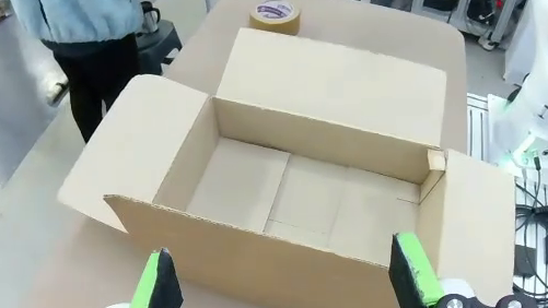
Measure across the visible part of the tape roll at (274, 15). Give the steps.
Physical size ~ 10.2 cm
Edges: (251, 11), (300, 20)
Size in the image = sqrt((300 - 251)**2 + (20 - 11)**2) = 50 px
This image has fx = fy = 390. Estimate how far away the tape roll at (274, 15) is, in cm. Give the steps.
Depth = focal length * physical size / size in the image = 390 * 10.2 / 50 = 79.6 cm
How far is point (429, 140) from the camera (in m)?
0.527
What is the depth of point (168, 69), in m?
0.760
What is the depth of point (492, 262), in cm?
42.0
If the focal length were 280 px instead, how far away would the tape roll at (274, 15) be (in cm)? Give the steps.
Depth = focal length * physical size / size in the image = 280 * 10.2 / 50 = 57.1 cm
